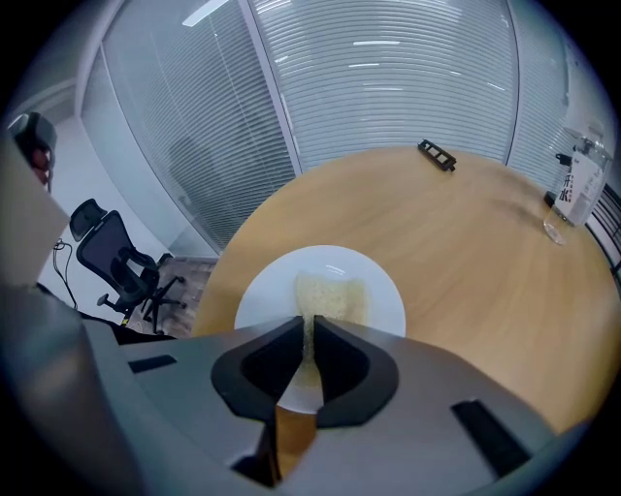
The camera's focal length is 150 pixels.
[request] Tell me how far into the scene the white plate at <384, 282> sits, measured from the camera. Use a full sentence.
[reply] The photo places the white plate at <384, 282> at a depth of 12.3 cm.
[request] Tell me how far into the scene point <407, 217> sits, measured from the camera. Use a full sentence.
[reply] The photo places point <407, 217> at a depth of 18.4 cm.
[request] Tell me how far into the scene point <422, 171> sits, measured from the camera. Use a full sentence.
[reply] The photo places point <422, 171> at a depth of 27.3 cm.
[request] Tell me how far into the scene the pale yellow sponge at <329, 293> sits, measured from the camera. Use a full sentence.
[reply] The photo places the pale yellow sponge at <329, 293> at a depth of 13.2 cm.
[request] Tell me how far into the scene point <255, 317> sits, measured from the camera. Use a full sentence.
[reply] The photo places point <255, 317> at a depth of 13.5 cm.
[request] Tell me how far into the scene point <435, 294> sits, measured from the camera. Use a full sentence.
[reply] The photo places point <435, 294> at a depth of 10.8 cm.
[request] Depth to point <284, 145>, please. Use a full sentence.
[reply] The camera depth at point <284, 145> is 57.2 cm.
